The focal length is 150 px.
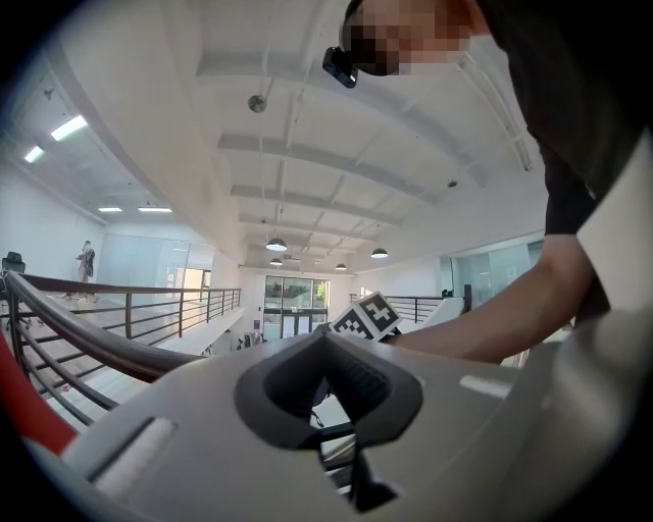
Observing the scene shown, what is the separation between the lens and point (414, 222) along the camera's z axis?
437.3 centimetres

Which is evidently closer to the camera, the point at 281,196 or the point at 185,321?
the point at 185,321

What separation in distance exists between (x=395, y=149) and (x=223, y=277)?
595.9cm

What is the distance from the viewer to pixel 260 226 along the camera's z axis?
5.441m

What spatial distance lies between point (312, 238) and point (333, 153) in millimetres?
3875

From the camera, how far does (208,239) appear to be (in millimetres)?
3064

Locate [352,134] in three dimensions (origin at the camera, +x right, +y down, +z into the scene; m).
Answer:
(0.463, -2.151, 2.147)

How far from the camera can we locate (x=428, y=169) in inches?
106.27

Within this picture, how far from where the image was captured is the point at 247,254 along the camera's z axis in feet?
21.934

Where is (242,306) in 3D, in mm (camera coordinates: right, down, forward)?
(-3755, 2051, 6389)

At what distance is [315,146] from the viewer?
2443 millimetres

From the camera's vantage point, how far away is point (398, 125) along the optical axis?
1644mm

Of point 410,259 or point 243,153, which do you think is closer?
point 243,153

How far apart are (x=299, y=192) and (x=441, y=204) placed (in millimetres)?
3905

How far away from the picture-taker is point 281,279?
6937 millimetres

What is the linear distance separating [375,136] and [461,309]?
4.053 metres

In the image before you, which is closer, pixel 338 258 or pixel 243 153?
pixel 243 153
